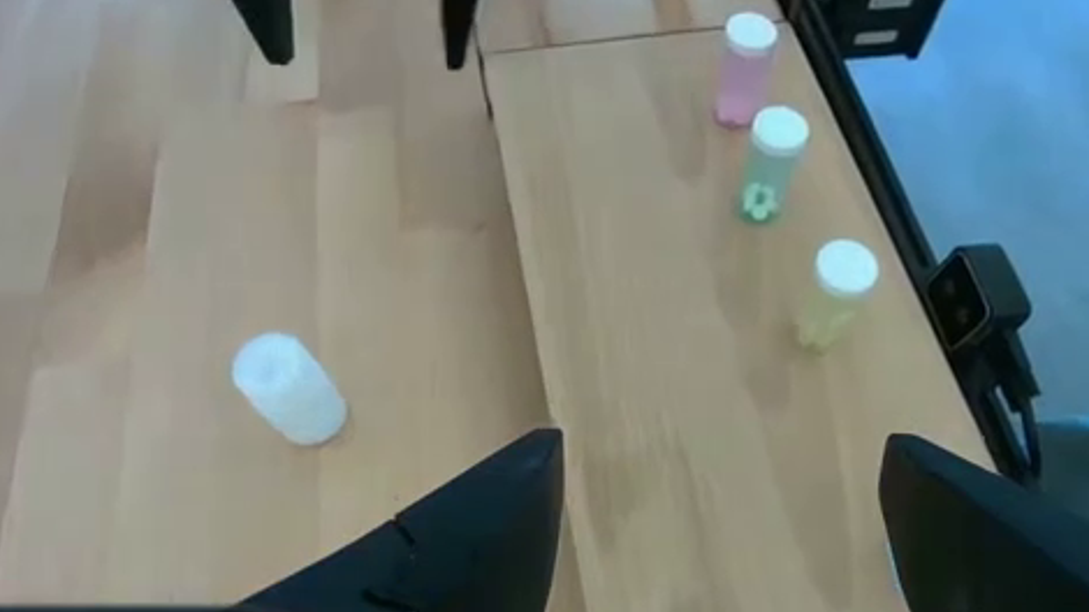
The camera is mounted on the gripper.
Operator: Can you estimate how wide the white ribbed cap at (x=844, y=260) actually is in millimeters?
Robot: 27 mm
